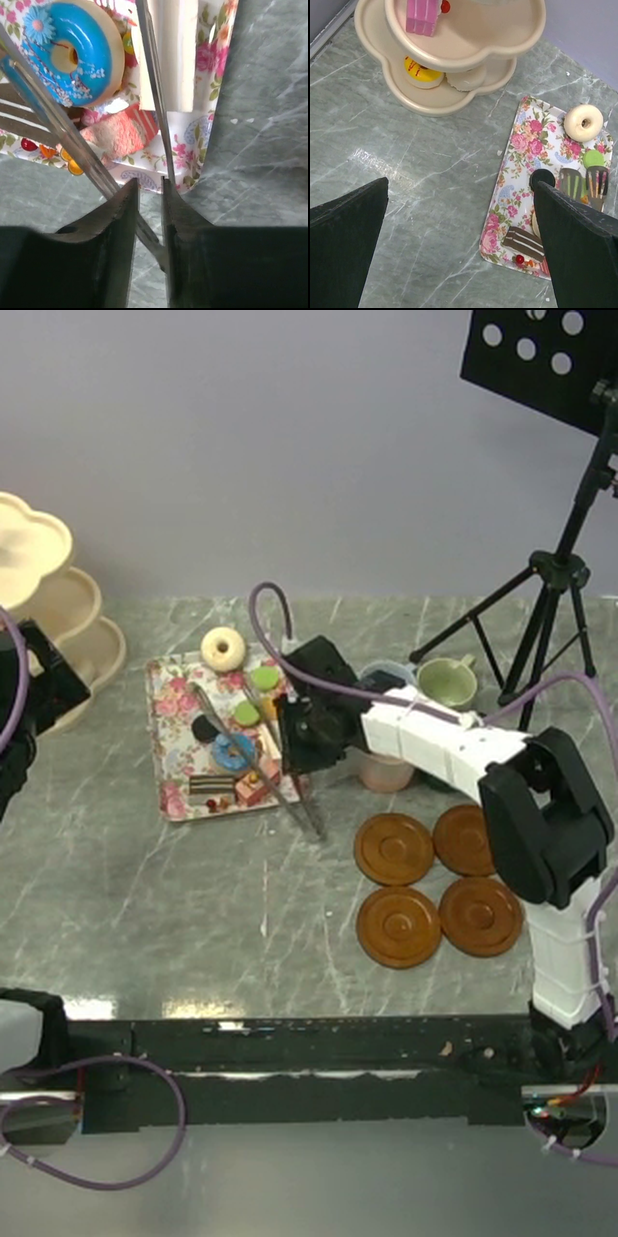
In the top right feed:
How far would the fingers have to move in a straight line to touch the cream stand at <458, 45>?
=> 0.222 m
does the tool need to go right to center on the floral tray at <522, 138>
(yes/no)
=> yes
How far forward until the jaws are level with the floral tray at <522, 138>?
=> 0.235 m
